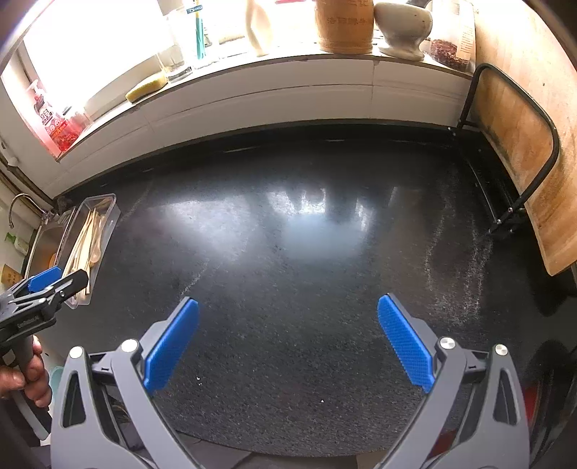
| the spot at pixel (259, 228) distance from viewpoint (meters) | 0.340 |
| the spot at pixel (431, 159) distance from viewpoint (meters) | 0.362 |
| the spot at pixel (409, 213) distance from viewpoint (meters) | 0.315 |
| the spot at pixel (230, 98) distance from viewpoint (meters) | 0.341 |
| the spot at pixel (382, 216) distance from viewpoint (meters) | 0.320 |
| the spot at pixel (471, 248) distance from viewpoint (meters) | 0.270 |
